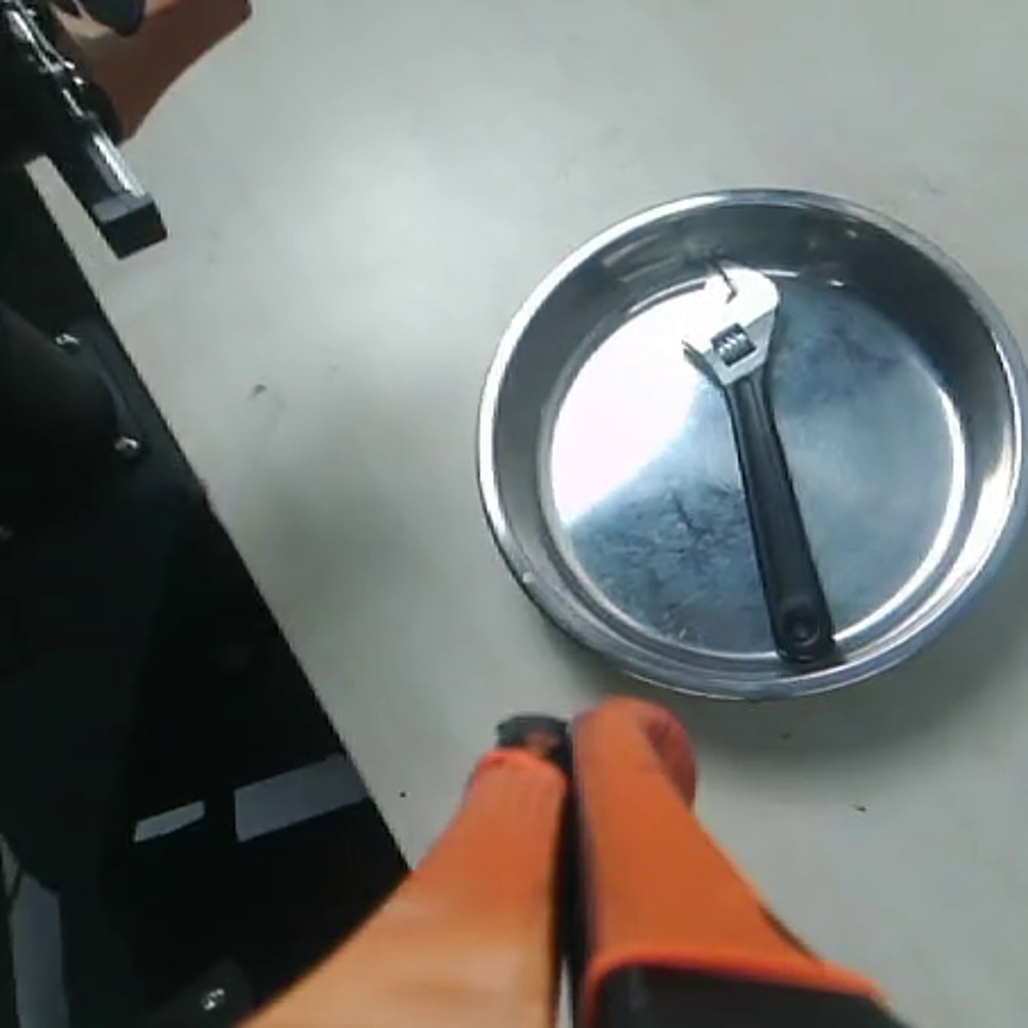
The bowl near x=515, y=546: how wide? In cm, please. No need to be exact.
It's about 24 cm across.
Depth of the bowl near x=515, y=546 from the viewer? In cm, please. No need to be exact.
The depth is 48 cm.
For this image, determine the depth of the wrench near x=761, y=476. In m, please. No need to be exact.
The camera is 0.49 m from the wrench near x=761, y=476.
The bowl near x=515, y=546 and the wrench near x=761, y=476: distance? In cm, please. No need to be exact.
About 11 cm.
